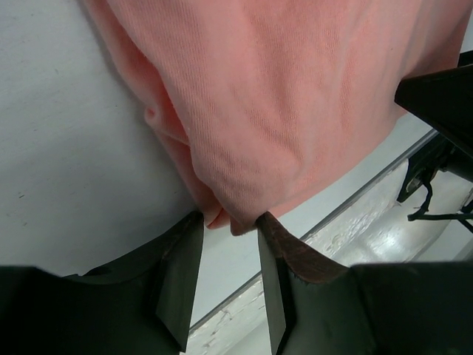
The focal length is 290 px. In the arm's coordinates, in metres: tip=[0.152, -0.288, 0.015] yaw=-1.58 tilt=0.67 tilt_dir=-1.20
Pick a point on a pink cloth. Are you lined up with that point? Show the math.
Pink cloth: at (267, 95)
Spot straight below the gripper: (227, 213)
Gap right in the image ≈ 0.010 m
Gap up in the image ≈ 0.064 m
Image right, in the arm's axes = (cos(yaw), sin(yaw)) = (cos(-1.58), sin(-1.58)) = (-0.009, -1.000)
Image up, in the arm's axes = (-sin(yaw), cos(yaw)) = (1.000, -0.009)
Move = gap right * image right + gap up * image up = 0.010 * (-0.009, -1.000) + 0.064 * (1.000, -0.009) = (0.064, -0.011) m
Target = tip + move = (0.152, -0.288) + (0.064, -0.011) = (0.216, -0.299) m
Distance to move = sqrt(0.064^2 + (-0.011)^2) = 0.065 m
Lined up (within 0.02 m)? 0.065 >= 0.02, so no
